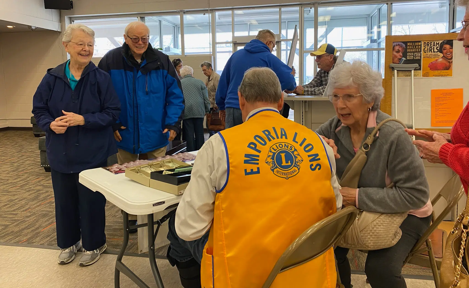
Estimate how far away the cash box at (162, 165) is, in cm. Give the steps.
Endpoints: (126, 168), (186, 186)
Real span ≈ 28.9 cm
Span in the image = √((186 - 126)² + (186 - 168)²) = 63 px
Focal length ≈ 350 px
Depth = focal length · real span / span in the image = 350 · 28.9 / 63 = 160.6 cm
